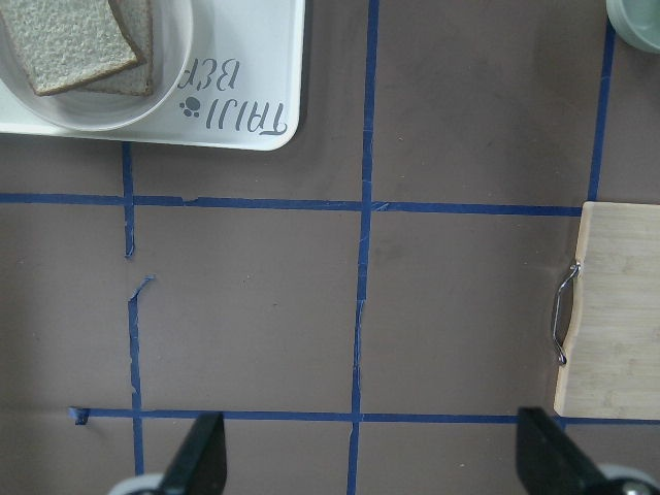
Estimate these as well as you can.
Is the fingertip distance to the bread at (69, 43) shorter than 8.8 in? No
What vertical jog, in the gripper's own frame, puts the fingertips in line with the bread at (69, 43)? Up by 8.3 in
